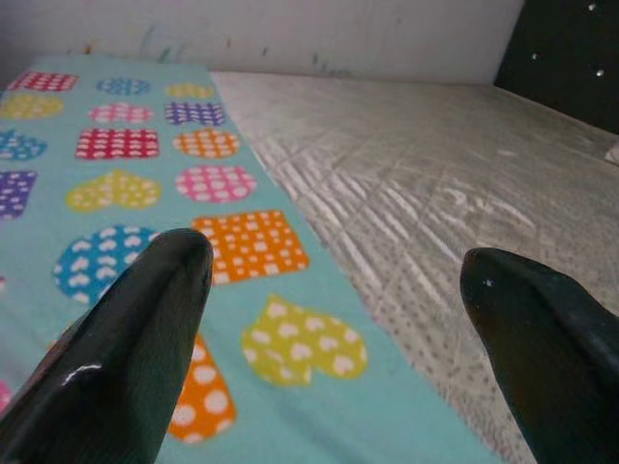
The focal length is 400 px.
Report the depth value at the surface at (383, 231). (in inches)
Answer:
Around 23.2 in
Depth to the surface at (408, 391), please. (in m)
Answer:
Around 0.361 m
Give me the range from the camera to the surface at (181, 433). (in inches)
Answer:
Around 11.7 in
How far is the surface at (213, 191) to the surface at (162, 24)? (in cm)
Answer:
Around 81.1 cm
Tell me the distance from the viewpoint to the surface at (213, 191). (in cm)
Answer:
Around 60.6 cm
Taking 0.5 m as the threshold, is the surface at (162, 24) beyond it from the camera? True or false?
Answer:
True
